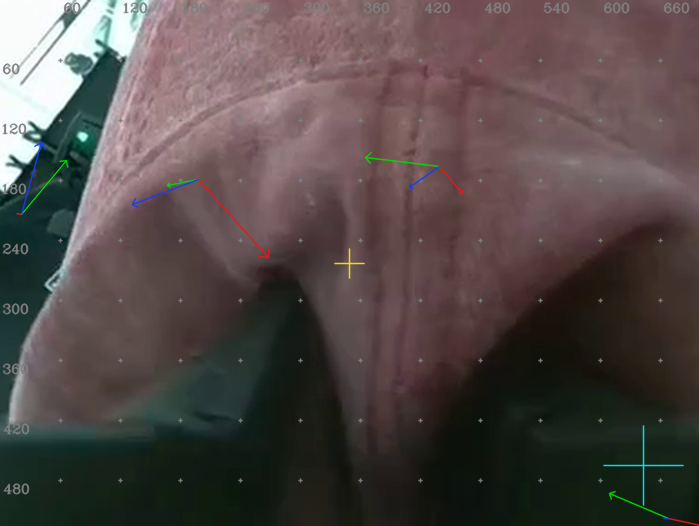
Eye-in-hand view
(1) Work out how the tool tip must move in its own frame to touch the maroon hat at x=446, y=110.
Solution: right by 1.0cm, up by 4.0cm, back by 2.0cm
